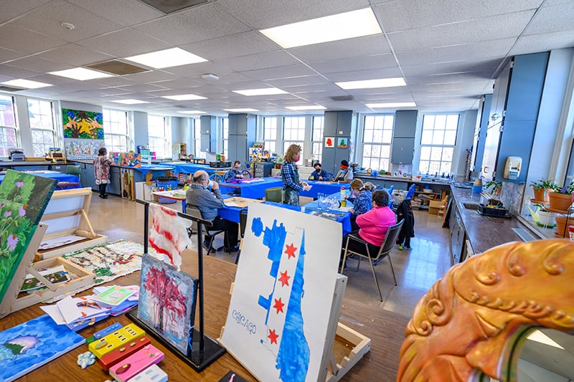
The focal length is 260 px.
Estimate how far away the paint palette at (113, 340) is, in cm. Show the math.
Edge pixels: (91, 352), (139, 327)
True size ≈ 19.0 cm
Size in pixels = sqrt((139 - 91)^2 + (352 - 327)^2) = 54 px
Depth = focal length * true size / size in pixels = 260 * 19.0 / 54 = 91.5 cm
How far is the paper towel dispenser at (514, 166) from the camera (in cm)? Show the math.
Edge pixels: (514, 156), (510, 179)
True size ≈ 28.0 cm
Size in pixels = sqrt((514 - 510)^2 + (179 - 156)^2) = 23 px
Depth = focal length * true size / size in pixels = 260 * 28.0 / 23 = 316.5 cm
